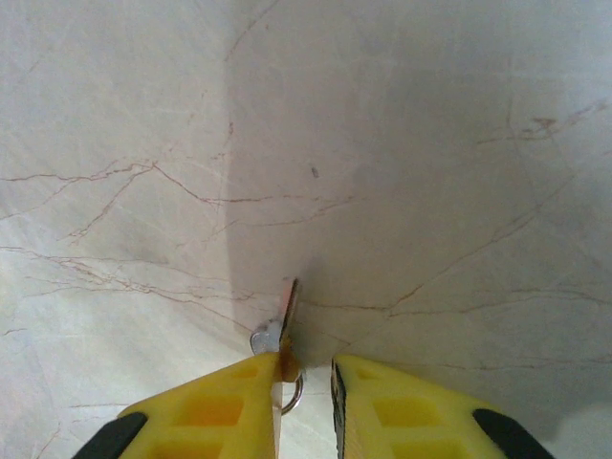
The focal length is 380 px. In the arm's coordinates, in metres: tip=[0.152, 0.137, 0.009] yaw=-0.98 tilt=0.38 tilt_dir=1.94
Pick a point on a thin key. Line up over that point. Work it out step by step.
Thin key: pixel (287, 313)
Where the gripper would land: (310, 367)
Error right in the picture ≈ -0.006 m
Error up in the picture ≈ 0.015 m
Picture right, in the arm's axes = (cos(yaw), sin(yaw)) = (cos(-0.98), sin(-0.98)) = (0.557, -0.830)
Picture up, in the arm's axes = (-sin(yaw), cos(yaw)) = (0.830, 0.557)
Move = error right × picture right + error up × picture up = -0.006 × (0.557, -0.830) + 0.015 × (0.830, 0.557) = (0.009, 0.013) m
Target = tip + move = (0.152, 0.137) + (0.009, 0.013) = (0.161, 0.150) m
Length of the move = √(0.009² + 0.013²) = 0.016 m
Lined up before the move (within 0.02 m)? 0.016 < 0.02, so yes
